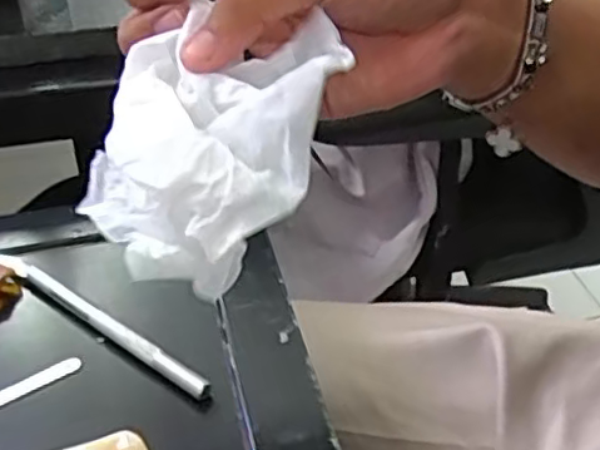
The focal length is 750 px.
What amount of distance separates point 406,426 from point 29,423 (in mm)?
187

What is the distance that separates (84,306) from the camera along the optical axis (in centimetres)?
33.8

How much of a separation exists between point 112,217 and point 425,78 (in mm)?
116

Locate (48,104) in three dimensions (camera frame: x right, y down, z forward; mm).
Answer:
(-138, -67, 415)

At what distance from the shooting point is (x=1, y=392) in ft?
1.010

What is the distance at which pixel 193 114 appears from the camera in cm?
22.6

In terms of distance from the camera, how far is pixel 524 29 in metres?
0.265

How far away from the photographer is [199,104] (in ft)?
0.737

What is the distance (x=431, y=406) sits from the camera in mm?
396

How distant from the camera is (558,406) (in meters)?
0.388

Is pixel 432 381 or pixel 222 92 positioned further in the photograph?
pixel 432 381

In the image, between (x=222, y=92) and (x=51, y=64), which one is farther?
(x=51, y=64)

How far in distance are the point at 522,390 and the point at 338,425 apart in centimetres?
9.8

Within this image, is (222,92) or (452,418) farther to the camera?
(452,418)

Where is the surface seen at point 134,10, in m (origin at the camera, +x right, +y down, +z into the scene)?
(-0.056, -0.073, 0.253)

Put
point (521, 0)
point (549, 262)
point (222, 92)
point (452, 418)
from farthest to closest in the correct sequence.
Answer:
1. point (549, 262)
2. point (452, 418)
3. point (521, 0)
4. point (222, 92)

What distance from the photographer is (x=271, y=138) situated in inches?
8.26

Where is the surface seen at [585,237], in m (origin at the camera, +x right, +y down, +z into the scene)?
(0.308, 0.013, 0.791)

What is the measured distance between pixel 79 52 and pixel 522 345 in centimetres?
29.9

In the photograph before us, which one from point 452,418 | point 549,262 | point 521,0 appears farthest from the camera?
point 549,262

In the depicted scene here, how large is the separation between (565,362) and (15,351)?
27.7 centimetres

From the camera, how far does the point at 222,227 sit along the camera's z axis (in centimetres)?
19.6

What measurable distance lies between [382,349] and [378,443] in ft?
0.158
